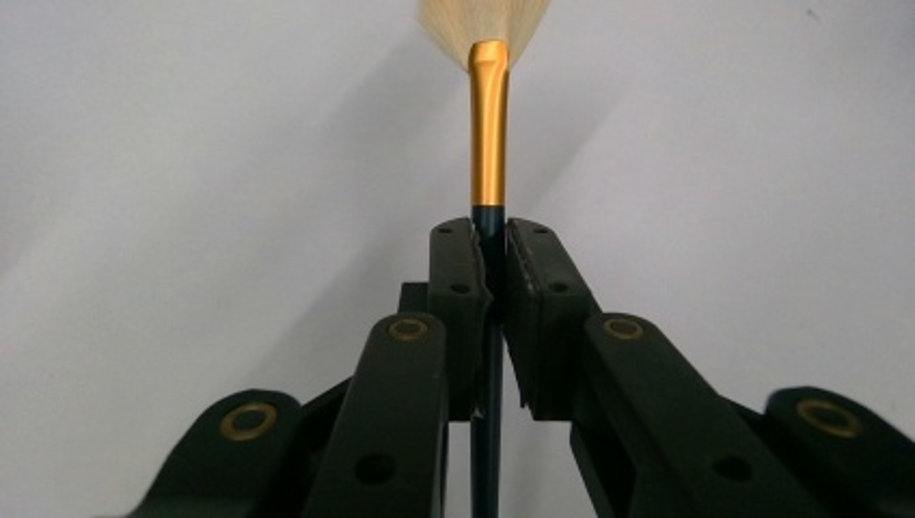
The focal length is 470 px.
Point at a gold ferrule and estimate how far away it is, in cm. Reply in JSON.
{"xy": [486, 63], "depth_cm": 8.9}
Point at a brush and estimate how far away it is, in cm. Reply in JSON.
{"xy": [482, 29], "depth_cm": 9.0}
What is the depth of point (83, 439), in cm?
12.3
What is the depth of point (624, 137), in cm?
15.4
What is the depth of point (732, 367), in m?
0.14
